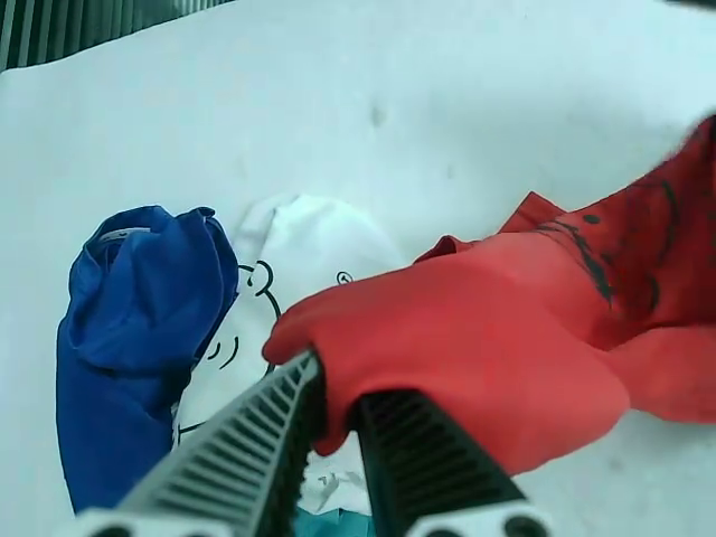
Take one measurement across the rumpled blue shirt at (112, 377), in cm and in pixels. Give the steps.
Physical size ≈ 18.6 cm
Edges: (67, 486), (182, 214)
Size in pixels = √((182 - 67)² + (486 - 214)²) = 295 px
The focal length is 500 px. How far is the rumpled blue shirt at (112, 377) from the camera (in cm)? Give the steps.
Distance from the camera = focal length · physical size / size in pixels = 500 · 18.6 / 295 = 31.5 cm
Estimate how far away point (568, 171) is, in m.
0.329
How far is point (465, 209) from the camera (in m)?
0.343
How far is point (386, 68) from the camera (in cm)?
38.8
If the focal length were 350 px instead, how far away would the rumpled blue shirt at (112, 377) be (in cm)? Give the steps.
Distance from the camera = focal length · physical size / size in pixels = 350 · 18.6 / 295 = 22.1 cm
